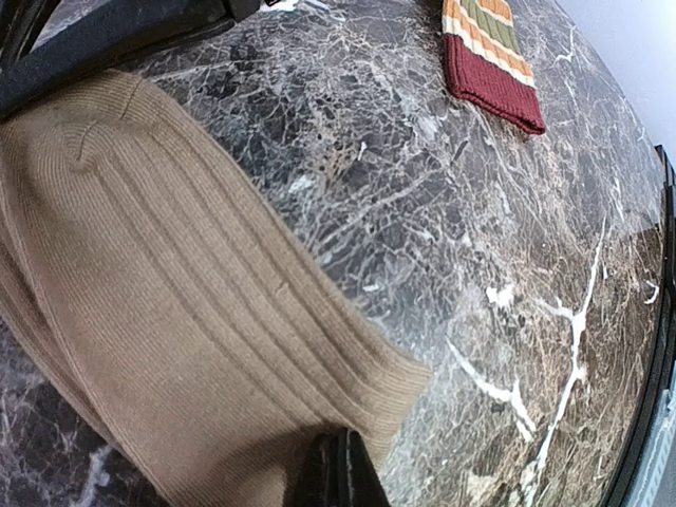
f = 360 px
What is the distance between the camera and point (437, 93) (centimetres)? 15.6 cm.
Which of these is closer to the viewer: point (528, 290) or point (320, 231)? Point (320, 231).
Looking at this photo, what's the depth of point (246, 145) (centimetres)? 11.1 cm.
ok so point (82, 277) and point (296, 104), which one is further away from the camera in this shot Point (296, 104).
